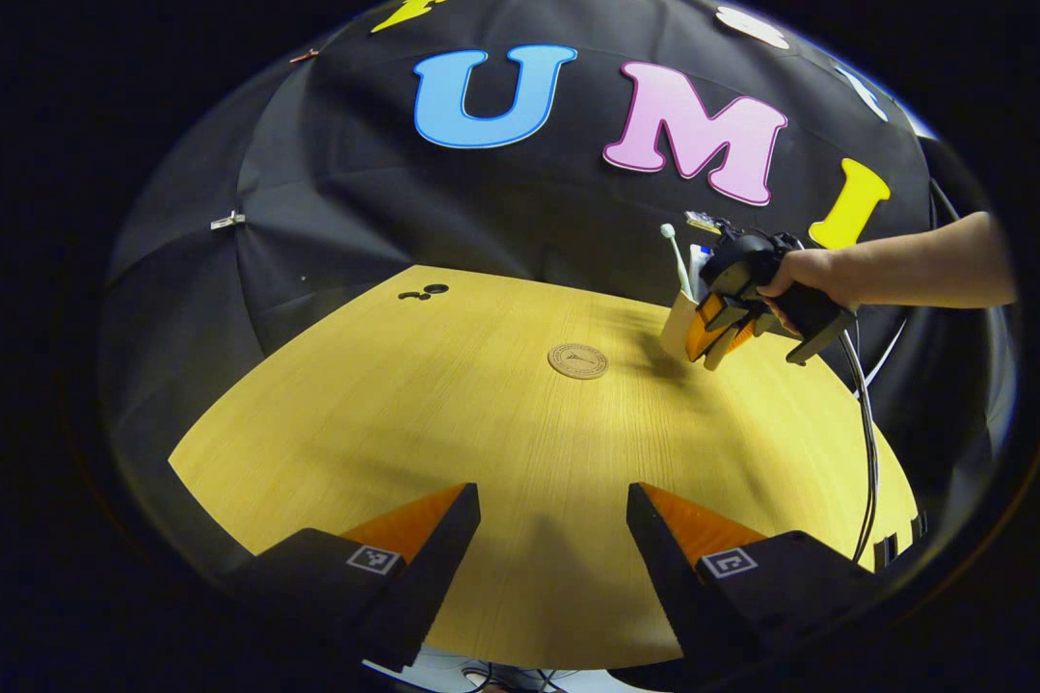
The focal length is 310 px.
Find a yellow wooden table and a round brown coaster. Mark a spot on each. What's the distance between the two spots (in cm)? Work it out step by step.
Yellow wooden table: at (482, 423), depth ≈ 31.5 cm
Round brown coaster: at (577, 362), depth ≈ 44.7 cm
Offset across the image ≈ 13.0 cm
Depth offset = 44.7 - 31.5 = 13.2 cm
Distance = sqrt(offset across the image^2 + depth offset^2) = sqrt(13.0^2 + 13.2^2) = 18.5 cm
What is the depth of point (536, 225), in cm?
58.9
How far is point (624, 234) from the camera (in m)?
0.581
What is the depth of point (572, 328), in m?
0.539
